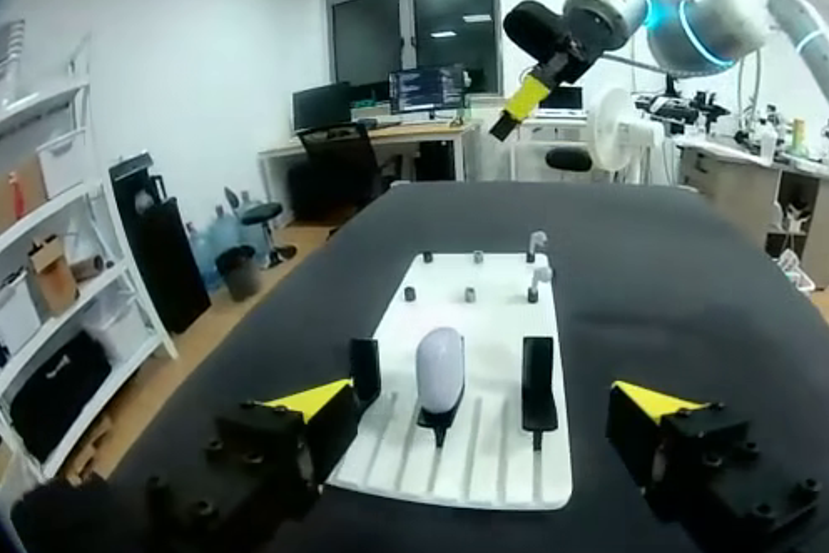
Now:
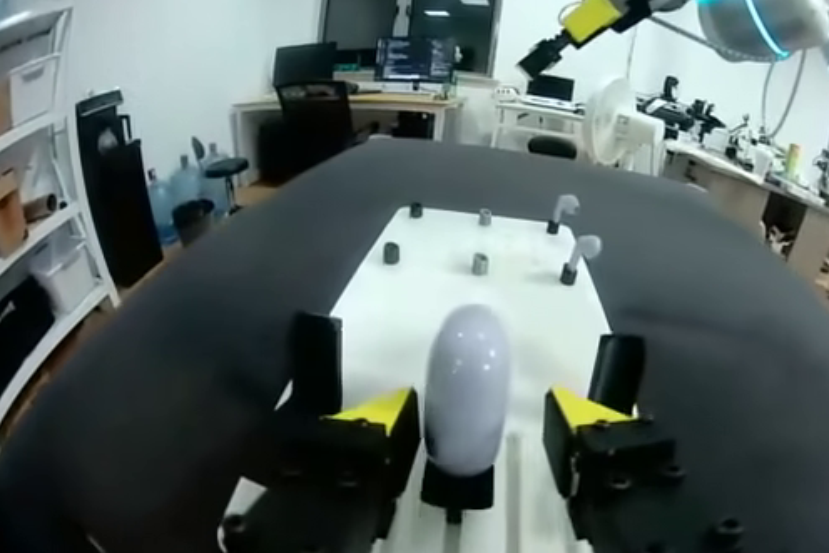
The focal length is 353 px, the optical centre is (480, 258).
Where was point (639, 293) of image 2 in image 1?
[597, 300]
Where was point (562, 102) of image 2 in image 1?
[573, 111]
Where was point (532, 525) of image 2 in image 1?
[481, 449]
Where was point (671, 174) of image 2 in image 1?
[683, 169]
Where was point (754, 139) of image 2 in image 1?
[763, 119]
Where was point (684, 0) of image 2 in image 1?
[626, 37]
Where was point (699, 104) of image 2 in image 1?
[701, 95]
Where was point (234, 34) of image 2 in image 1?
[249, 85]
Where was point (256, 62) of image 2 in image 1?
[275, 108]
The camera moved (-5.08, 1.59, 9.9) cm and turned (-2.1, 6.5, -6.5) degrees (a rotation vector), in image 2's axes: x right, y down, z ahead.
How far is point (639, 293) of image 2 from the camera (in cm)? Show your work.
In image 1: (597, 300)
Lens distortion: too large to triangulate
Depth by eye ≈ 24.2 cm
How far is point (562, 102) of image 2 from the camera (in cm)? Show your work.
In image 1: (573, 111)
Lens distortion: too large to triangulate
Depth by eye ≈ 227.5 cm
